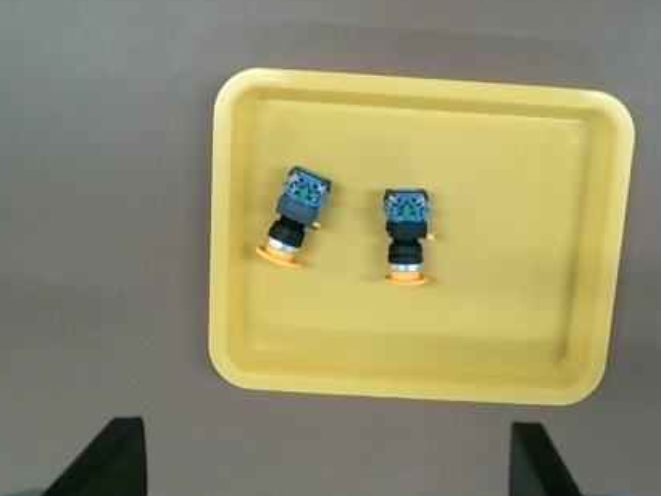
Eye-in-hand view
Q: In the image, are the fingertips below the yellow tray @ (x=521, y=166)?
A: Yes.
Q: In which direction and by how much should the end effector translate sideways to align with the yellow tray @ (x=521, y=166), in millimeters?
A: From here, 136 millimeters to the right.
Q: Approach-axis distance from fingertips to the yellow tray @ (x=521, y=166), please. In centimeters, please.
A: Roughly 36.8 centimeters ahead of the tips.
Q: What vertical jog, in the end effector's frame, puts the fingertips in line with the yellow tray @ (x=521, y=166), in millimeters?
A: You'd move 54 millimeters up.
